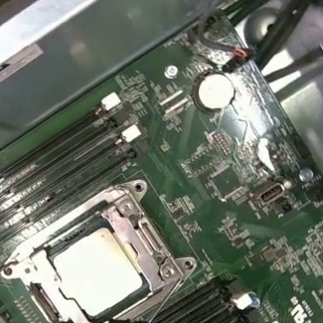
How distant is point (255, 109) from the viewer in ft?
0.81

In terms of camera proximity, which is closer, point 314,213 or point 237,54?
point 237,54

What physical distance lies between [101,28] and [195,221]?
0.14 meters

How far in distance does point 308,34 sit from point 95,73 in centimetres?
14.2

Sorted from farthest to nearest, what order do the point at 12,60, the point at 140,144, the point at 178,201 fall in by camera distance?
the point at 178,201 > the point at 140,144 > the point at 12,60

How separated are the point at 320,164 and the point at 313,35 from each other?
82 mm

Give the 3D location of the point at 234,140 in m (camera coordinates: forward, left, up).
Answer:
(0.245, -0.043, 0.012)

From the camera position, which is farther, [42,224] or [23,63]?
[42,224]

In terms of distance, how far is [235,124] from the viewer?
0.24 meters

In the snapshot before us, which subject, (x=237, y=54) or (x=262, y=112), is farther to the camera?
(x=262, y=112)

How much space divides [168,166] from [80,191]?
5.5 centimetres

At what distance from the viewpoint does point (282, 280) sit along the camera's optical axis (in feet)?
0.83

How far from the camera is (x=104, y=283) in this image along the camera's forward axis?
0.750ft

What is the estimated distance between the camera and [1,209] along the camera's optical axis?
22.7cm

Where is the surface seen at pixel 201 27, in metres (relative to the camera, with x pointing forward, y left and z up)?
(0.234, -0.022, 0.076)

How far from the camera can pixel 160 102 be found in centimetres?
23.8

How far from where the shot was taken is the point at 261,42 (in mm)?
258

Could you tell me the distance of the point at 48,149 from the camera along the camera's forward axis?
0.23 m

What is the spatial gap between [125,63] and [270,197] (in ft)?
0.37

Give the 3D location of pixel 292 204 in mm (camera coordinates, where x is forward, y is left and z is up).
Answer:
(251, -79, -27)

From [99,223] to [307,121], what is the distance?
0.15m

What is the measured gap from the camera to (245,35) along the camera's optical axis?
0.26 m

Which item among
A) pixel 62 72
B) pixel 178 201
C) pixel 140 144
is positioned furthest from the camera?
pixel 178 201
